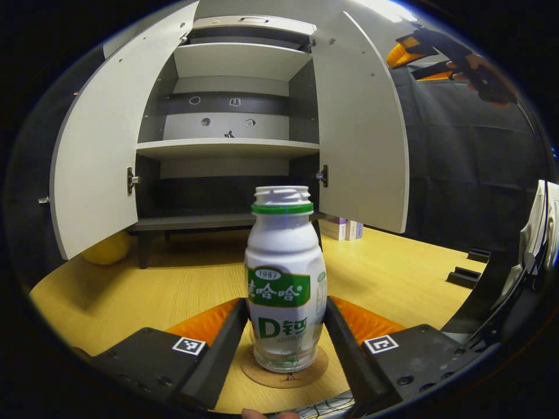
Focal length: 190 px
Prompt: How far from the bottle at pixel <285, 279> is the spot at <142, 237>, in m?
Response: 0.417 m

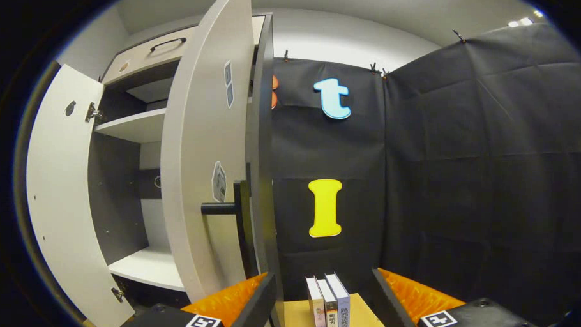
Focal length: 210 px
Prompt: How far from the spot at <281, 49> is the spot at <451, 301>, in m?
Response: 1.393 m

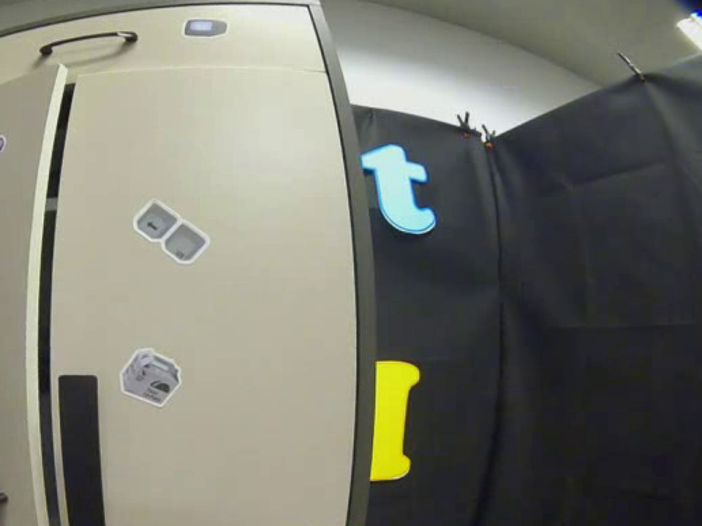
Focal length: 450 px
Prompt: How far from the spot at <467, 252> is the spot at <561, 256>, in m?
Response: 0.265 m

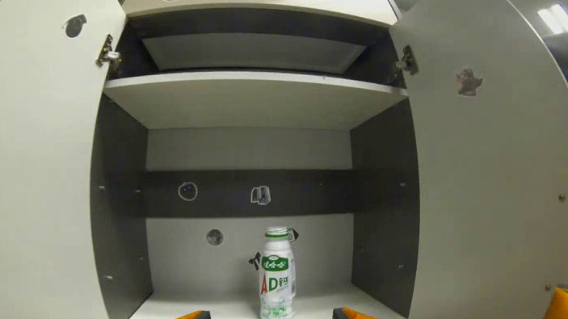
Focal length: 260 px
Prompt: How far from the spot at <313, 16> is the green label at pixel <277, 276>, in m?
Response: 0.514 m

